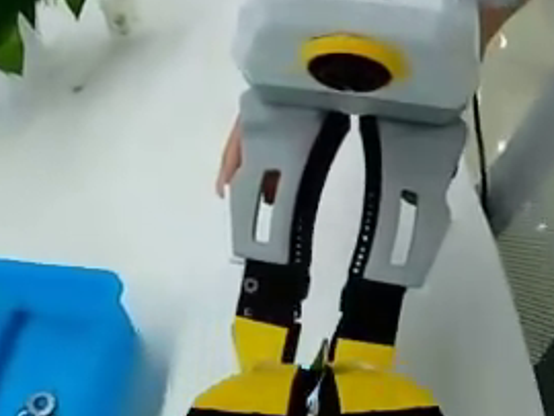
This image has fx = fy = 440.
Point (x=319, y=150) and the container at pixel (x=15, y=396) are 0.246 m apart.
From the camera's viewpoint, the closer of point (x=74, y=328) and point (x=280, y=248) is point (x=280, y=248).
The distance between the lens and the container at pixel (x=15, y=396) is 0.224 m.
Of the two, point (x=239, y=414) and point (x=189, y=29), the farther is point (x=189, y=29).
